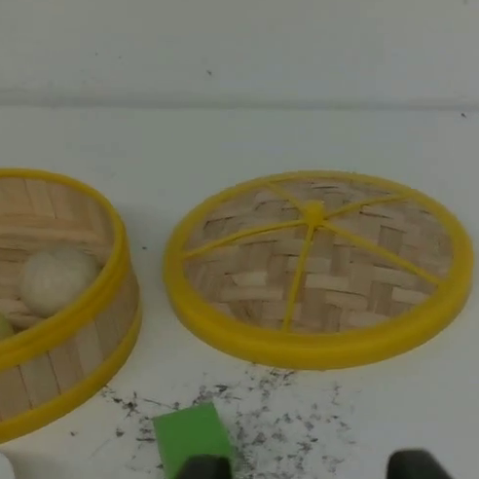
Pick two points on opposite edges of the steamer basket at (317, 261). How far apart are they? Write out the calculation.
Real size ≈ 21.1 cm
Edges: (165, 270), (471, 270)
Size in pixels = 471 - 165 = 306 px
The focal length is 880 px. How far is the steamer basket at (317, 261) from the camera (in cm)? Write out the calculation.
Distance from the camera = focal length * real size / size in pixels = 880 * 21.1 / 306 = 60.7 cm
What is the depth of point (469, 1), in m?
0.771
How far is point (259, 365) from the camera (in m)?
0.561
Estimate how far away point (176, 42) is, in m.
0.844
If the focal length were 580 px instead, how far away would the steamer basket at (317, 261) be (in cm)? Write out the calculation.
Distance from the camera = focal length * real size / size in pixels = 580 * 21.1 / 306 = 40.0 cm
